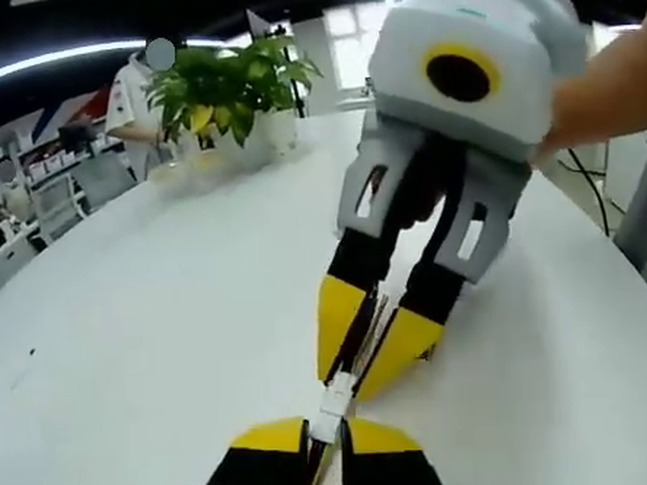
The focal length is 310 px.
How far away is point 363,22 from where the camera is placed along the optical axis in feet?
12.775

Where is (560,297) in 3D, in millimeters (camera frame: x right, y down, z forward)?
(165, 34, 165)

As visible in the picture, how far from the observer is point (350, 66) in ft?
13.869

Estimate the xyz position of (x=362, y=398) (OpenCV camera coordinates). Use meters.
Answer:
(0.017, 0.070, 0.125)

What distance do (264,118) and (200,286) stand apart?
44.5 centimetres

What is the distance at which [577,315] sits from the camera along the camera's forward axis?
14.7 cm

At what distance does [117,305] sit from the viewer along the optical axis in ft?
0.883

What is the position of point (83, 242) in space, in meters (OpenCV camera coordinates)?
(-0.546, -0.017, 0.545)

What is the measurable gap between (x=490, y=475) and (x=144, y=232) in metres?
0.541

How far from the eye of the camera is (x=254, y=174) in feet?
2.062

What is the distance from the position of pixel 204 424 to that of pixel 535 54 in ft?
0.738

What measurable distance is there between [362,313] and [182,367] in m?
0.131

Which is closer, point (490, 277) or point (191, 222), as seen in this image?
point (490, 277)

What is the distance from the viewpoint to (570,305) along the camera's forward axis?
6.15 inches

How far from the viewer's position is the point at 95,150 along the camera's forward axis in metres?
3.375

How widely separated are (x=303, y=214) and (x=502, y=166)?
10.39 inches

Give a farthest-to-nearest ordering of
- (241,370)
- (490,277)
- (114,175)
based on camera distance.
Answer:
1. (114,175)
2. (490,277)
3. (241,370)

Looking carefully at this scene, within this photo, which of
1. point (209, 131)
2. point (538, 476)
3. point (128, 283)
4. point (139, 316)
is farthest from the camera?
point (209, 131)

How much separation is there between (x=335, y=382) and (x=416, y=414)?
0.140 ft

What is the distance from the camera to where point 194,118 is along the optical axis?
522 millimetres

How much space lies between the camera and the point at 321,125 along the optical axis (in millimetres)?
1183

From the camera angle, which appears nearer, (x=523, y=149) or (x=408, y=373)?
(x=523, y=149)

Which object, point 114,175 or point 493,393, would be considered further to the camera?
point 114,175
